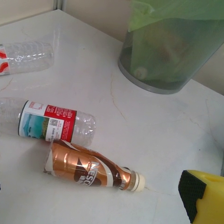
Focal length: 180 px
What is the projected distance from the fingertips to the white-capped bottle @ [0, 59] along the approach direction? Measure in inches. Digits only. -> 13.0
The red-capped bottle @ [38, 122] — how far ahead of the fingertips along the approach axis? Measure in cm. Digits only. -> 19.6
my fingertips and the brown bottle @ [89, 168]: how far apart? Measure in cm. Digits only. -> 17.8
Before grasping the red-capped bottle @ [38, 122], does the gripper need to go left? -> yes
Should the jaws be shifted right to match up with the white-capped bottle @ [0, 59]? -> no
